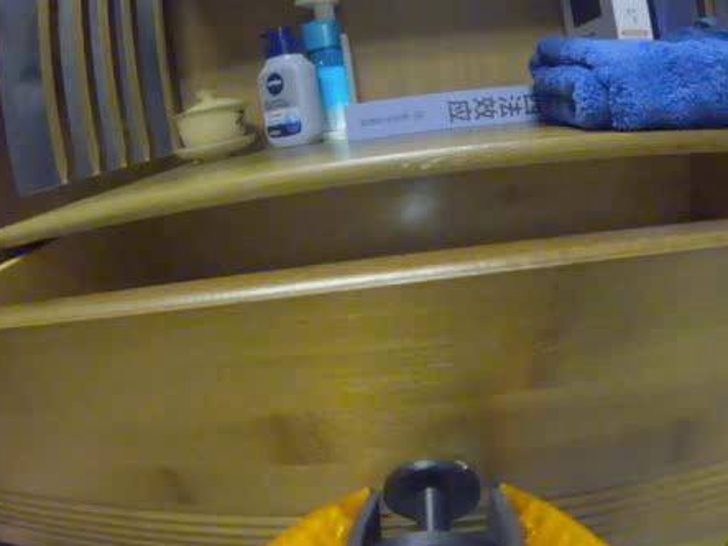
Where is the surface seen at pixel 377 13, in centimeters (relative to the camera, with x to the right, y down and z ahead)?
(0.4, -33.4, 54.1)

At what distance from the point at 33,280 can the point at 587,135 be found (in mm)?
324

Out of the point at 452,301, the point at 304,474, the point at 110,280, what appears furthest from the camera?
the point at 110,280

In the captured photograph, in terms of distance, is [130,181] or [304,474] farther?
[130,181]

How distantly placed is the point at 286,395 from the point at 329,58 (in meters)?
0.45

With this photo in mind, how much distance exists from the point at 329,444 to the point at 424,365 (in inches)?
1.54

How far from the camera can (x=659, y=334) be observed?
123mm

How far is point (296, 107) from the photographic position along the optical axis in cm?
49.2

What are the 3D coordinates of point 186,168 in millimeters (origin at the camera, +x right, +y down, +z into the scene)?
(-174, -116, 494)

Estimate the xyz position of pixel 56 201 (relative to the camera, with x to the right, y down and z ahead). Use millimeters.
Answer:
(-239, -65, 363)

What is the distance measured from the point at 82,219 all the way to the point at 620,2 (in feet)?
1.45

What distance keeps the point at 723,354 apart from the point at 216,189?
0.24 metres

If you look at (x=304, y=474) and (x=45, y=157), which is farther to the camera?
(x=45, y=157)

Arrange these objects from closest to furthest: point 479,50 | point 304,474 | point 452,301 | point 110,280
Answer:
1. point 452,301
2. point 304,474
3. point 110,280
4. point 479,50

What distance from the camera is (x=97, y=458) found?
0.16 metres

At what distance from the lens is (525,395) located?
0.13 m

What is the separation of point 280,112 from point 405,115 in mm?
142

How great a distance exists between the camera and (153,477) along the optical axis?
0.507 ft

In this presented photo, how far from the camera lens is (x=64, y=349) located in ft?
0.48

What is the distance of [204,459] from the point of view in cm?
14.9

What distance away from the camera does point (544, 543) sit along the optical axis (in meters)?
0.10

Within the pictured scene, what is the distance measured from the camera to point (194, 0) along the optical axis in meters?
0.55

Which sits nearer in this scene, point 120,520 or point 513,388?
point 513,388
